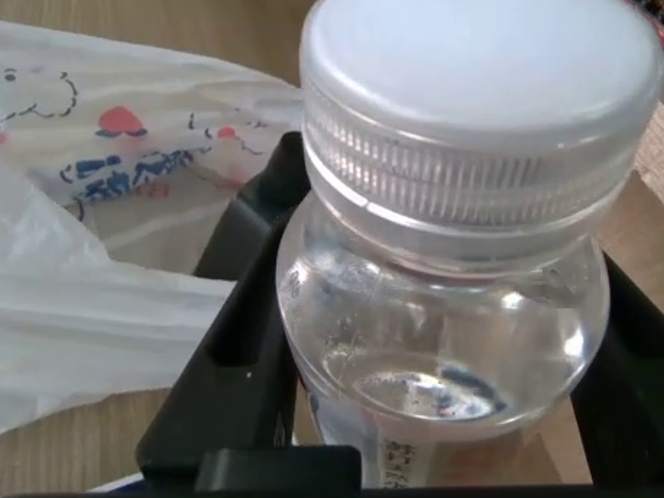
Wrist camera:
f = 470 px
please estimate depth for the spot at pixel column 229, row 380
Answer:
Maybe 8 cm.
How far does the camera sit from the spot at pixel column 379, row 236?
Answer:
About 7 cm.
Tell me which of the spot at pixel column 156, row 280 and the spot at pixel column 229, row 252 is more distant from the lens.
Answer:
That's the spot at pixel column 229, row 252.
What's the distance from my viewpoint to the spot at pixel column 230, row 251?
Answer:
Estimated at 29 cm.
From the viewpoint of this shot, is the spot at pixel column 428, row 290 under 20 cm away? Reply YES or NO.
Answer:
YES
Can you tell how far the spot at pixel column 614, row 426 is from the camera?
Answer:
Looks like 8 cm.
